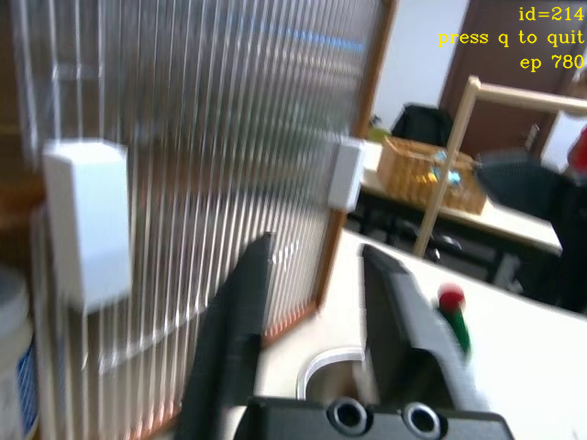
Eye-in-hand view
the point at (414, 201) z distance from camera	38 inches.
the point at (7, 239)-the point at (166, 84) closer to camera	The point at (7, 239).
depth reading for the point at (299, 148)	10 inches.
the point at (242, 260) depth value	3 inches.
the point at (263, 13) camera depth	7 inches.
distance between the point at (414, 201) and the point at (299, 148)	32 inches.
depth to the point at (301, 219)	11 inches.
